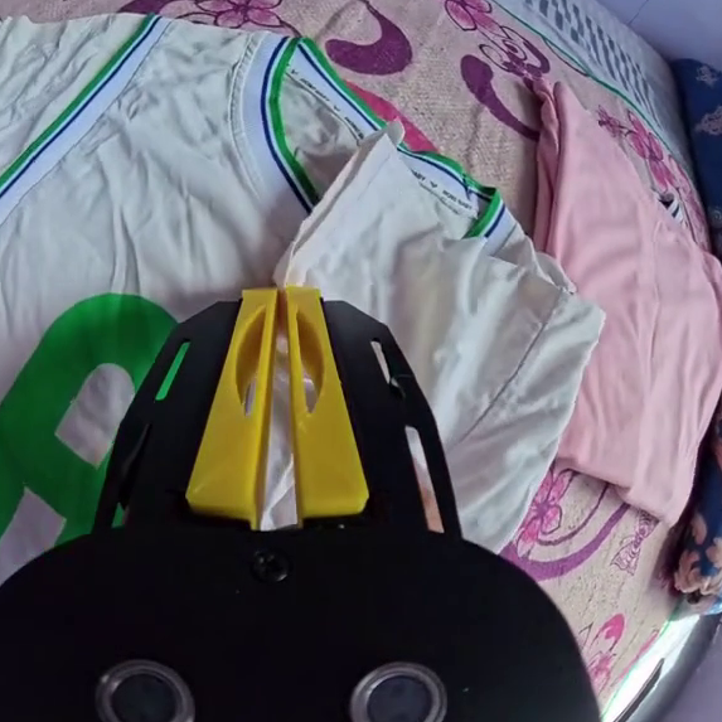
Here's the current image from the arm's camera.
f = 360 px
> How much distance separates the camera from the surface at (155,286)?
15.2 centimeters
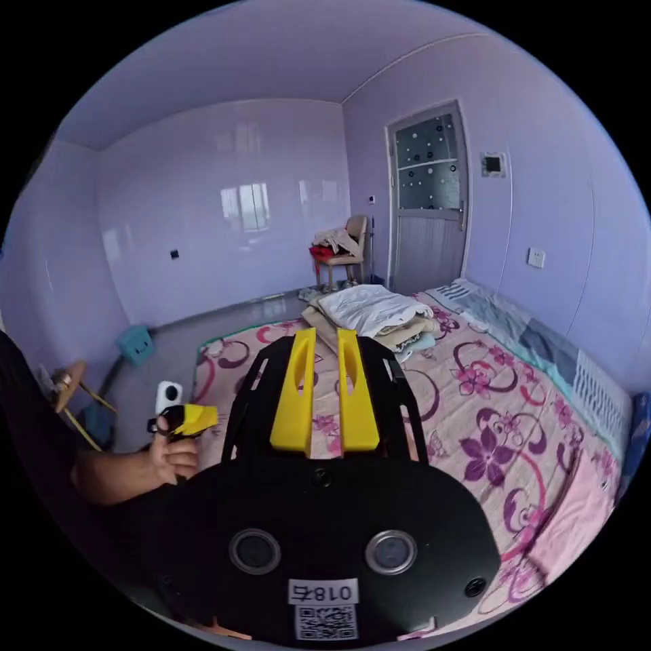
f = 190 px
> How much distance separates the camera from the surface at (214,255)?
191.5 centimeters
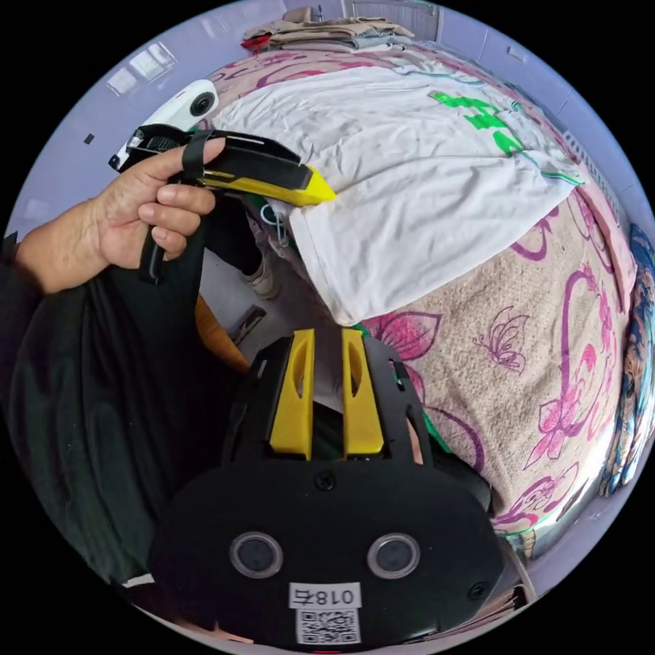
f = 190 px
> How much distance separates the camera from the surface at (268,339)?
71.4 centimeters
